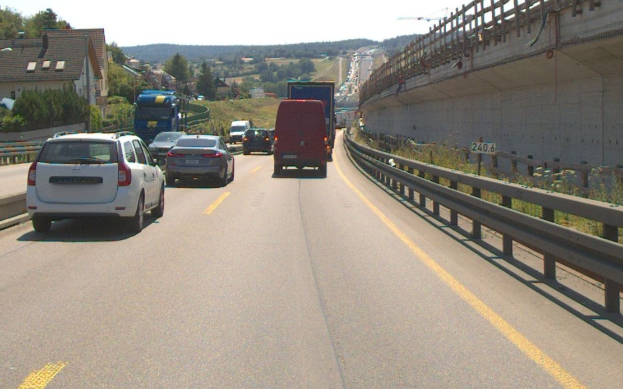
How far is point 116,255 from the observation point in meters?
11.7

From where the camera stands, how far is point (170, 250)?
12.3 metres

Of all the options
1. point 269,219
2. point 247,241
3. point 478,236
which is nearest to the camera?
point 247,241

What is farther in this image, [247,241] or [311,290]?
[247,241]

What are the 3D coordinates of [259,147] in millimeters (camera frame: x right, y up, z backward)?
(-3285, 2824, -56676)

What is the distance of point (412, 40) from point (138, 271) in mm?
36013

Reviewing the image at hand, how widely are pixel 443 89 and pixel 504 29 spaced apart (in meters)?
14.4

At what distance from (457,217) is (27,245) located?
7.60 m

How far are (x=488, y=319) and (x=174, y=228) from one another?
26.2 feet

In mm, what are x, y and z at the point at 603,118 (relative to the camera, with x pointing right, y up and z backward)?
(6763, 1682, -21041)

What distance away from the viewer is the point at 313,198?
2220 centimetres

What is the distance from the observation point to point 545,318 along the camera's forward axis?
805 cm

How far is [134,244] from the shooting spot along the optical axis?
42.5 feet

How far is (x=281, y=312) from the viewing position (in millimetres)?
8124

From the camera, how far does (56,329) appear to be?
730cm

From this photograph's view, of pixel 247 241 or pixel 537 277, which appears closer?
pixel 537 277

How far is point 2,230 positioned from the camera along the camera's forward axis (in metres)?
14.5

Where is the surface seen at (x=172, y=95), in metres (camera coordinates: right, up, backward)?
(-9.21, 6.31, -59.89)

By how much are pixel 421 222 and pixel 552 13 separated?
713 cm

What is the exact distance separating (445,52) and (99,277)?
26.8 metres

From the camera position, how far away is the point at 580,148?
74.8 ft

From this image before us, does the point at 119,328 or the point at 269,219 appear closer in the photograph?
the point at 119,328

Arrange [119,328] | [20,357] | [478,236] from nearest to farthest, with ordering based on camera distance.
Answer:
[20,357]
[119,328]
[478,236]
